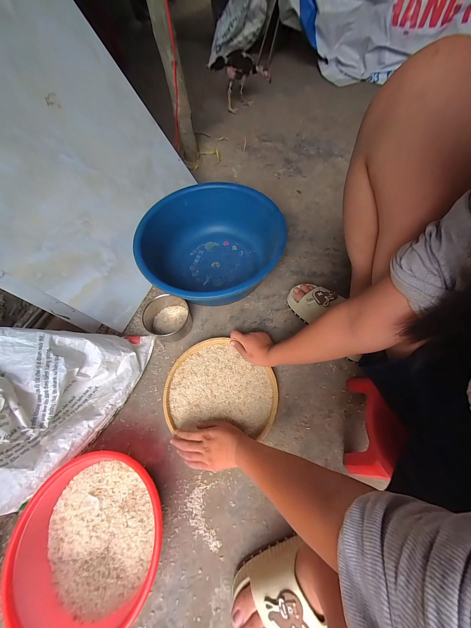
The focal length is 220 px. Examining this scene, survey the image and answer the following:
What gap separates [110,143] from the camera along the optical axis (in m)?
0.571

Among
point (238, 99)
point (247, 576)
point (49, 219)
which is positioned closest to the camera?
point (247, 576)

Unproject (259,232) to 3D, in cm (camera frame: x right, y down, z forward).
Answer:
(7.8, -26.5, 70.4)

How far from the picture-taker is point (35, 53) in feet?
1.465

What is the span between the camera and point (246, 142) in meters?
0.991

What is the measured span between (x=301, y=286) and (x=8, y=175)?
68.8cm

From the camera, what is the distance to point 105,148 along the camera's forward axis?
1.855 ft

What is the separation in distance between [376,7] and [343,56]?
0.198 m

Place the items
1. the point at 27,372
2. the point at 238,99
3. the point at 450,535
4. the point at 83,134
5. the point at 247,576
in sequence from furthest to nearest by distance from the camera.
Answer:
the point at 238,99 > the point at 83,134 > the point at 27,372 > the point at 247,576 > the point at 450,535

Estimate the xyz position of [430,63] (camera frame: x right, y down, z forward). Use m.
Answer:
(0.192, -0.246, 0.212)

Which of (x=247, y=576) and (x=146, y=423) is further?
(x=146, y=423)

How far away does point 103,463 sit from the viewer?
45.8cm

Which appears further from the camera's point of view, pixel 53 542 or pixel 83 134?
pixel 83 134

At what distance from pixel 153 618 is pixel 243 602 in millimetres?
175

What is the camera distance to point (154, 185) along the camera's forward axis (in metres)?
0.672

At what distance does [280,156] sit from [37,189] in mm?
902

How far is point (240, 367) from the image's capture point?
55.3cm

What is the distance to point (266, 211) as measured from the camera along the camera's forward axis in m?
0.645

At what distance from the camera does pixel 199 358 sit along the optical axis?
57.1 cm

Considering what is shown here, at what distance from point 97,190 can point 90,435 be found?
58.8 cm

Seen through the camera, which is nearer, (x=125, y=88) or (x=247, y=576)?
(x=247, y=576)

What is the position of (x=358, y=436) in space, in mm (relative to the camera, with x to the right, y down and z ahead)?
(273, 273, 480)

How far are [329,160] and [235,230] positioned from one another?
1.893ft
